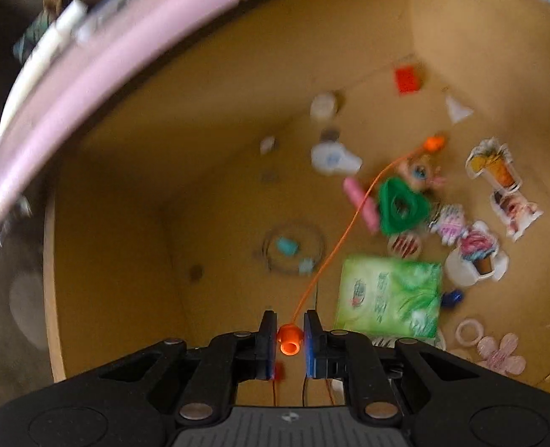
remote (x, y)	no remote visible
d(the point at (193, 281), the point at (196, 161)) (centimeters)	12
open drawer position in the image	(217, 139)
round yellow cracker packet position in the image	no round yellow cracker packet in view
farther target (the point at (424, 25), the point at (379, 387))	point at (424, 25)
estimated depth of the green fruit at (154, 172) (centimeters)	no green fruit visible
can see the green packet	yes
